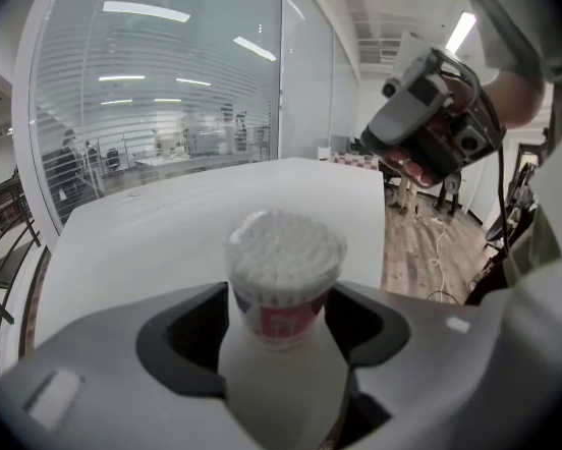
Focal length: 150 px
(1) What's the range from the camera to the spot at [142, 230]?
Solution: Roughly 7.1 inches from the viewpoint.
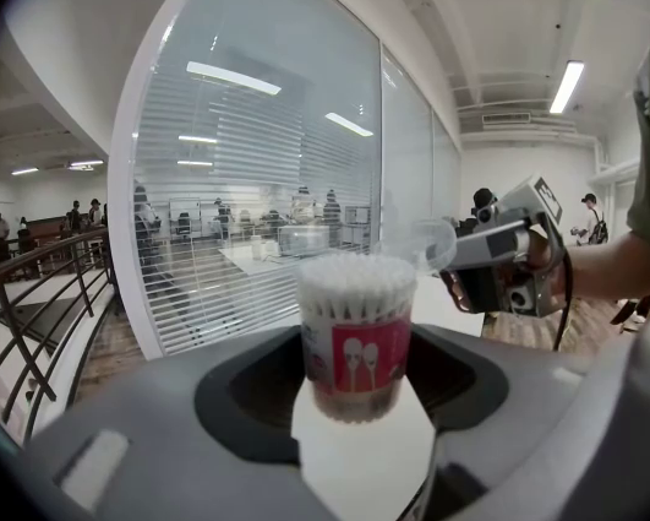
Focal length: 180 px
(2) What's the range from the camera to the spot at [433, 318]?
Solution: Roughly 24.7 inches from the viewpoint.
